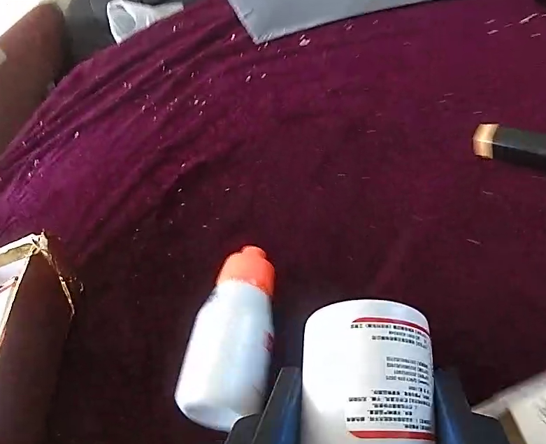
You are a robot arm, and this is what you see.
> Pick the nearer of the white pill bottle at (365, 395) and the orange-capped white bottle at (233, 345).
white pill bottle
> Pick the nearer of the surface at (218, 326) and the surface at (124, 186).
surface at (218, 326)
> Pick the nearer of the surface at (10, 399) and the surface at (241, 414).
surface at (241, 414)
> Pick the nearer of the surface at (532, 189) and the surface at (36, 123).
surface at (532, 189)
> please estimate depth for the surface at (65, 34)
I need it in inches.
57.2
> What's the as-the-crow-flies distance from the surface at (10, 399) to the orange-capped white bottle at (233, 345), in inches?
4.9
